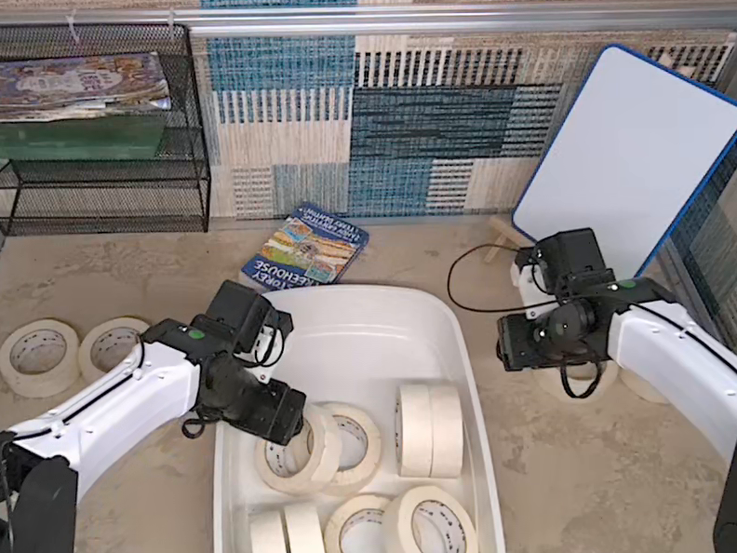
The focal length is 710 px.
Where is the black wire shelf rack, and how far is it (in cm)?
(129, 156), 95.5 cm
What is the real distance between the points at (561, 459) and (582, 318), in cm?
35.6
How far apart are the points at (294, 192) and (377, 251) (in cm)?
18.0
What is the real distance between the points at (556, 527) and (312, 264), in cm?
52.4
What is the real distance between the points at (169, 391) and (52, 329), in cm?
52.4
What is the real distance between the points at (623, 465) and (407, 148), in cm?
58.4
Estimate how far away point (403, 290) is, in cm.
101.6
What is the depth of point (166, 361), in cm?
62.4
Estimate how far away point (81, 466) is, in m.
0.496
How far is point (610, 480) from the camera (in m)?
0.936
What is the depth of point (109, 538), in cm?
89.1
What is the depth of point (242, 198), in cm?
124.2
